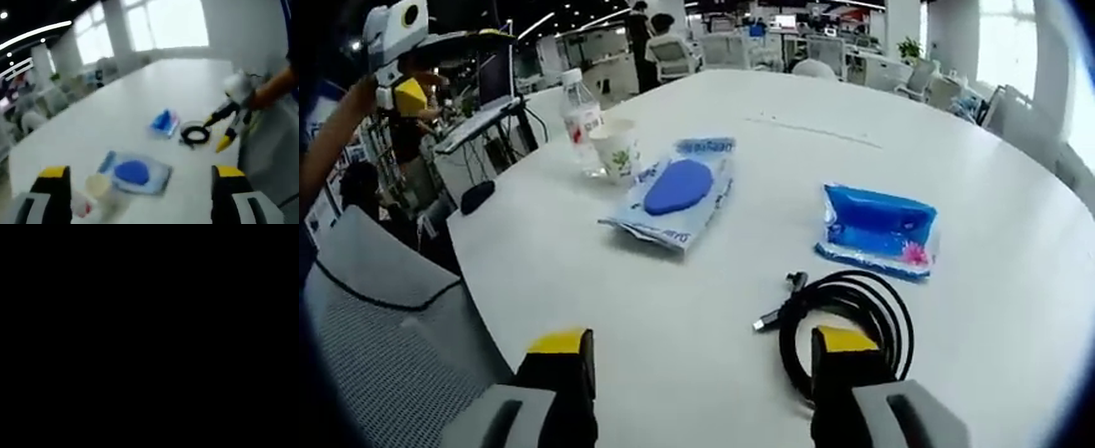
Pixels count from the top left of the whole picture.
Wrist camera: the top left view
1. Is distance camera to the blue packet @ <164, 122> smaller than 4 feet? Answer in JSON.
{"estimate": true}
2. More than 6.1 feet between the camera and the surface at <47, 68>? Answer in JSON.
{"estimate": true}
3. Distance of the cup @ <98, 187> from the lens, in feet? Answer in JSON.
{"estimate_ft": 0.8}
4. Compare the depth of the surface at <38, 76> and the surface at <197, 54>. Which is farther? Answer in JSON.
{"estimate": "surface at <38, 76>"}
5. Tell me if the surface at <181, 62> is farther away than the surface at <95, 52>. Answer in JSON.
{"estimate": false}
